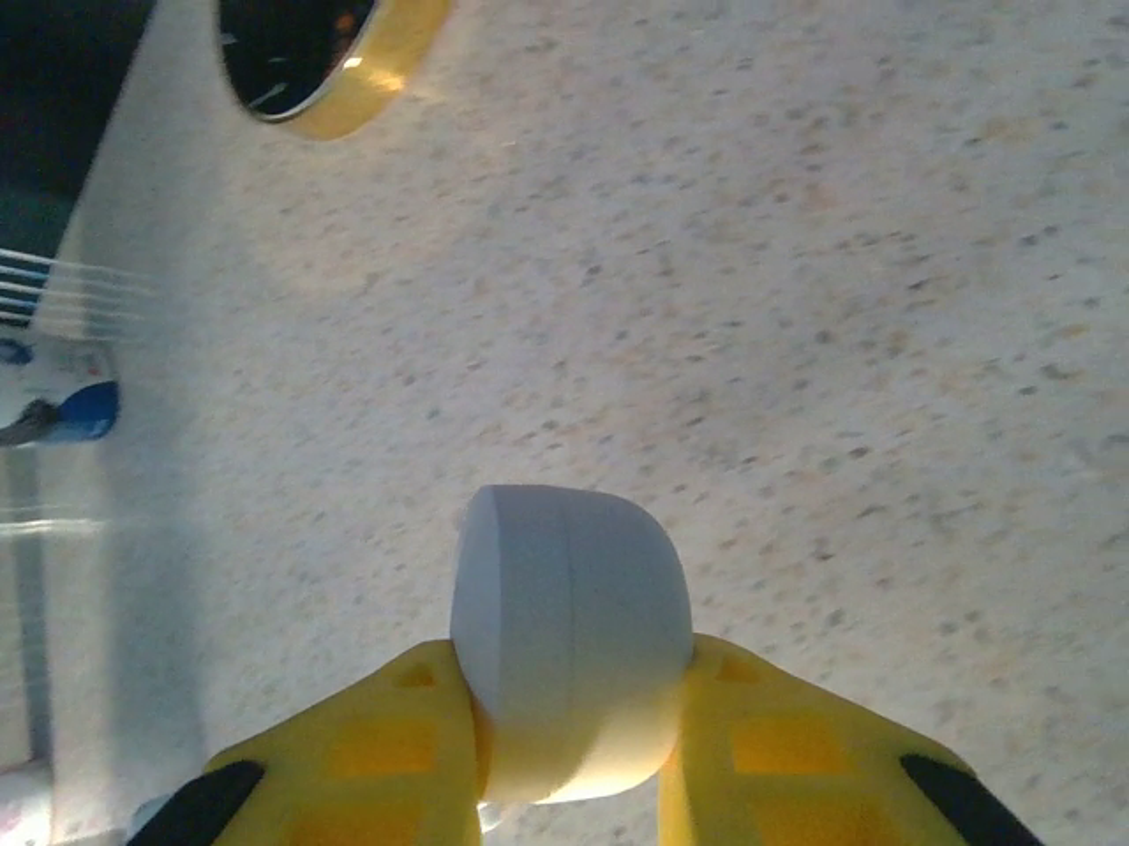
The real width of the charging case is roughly 3 centimeters.
